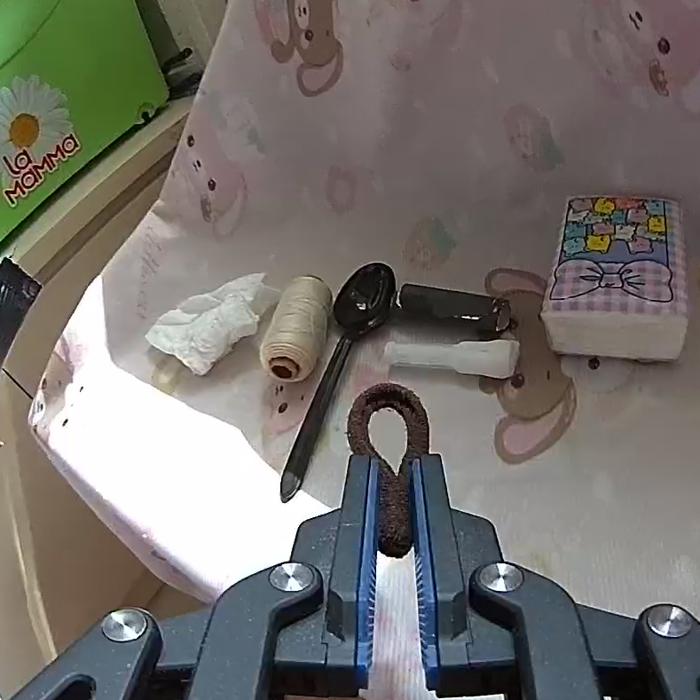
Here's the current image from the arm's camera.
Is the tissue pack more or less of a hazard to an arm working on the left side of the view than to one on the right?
Less.

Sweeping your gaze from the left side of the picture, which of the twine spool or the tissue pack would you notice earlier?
The twine spool.

